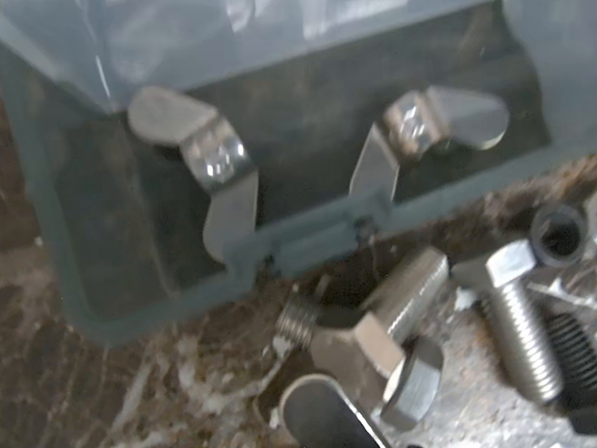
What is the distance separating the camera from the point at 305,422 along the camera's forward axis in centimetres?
9.3

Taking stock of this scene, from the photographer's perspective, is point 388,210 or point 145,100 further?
point 145,100

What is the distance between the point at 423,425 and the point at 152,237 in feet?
0.348

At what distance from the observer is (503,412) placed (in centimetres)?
13.4

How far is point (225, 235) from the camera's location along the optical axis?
13.1 cm

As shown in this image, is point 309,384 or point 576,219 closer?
point 309,384

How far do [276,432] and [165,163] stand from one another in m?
0.089

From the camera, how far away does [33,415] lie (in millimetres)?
140

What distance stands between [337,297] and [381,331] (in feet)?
0.129

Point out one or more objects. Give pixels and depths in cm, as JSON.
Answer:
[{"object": "silver wing nut", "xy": [326, 419], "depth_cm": 9.2}, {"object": "grey organizer box", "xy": [166, 275], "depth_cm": 14.1}]

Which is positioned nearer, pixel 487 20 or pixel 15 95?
pixel 15 95

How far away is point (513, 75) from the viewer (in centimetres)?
14.4

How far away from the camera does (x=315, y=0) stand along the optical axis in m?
0.119

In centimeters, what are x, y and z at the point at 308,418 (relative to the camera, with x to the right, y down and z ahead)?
(0.3, 4.0, 9.3)

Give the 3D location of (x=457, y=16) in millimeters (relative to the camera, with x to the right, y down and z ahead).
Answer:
(59, -70, 147)

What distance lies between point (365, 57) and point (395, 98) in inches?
0.68

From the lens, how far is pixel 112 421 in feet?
0.455

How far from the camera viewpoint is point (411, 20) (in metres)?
0.143
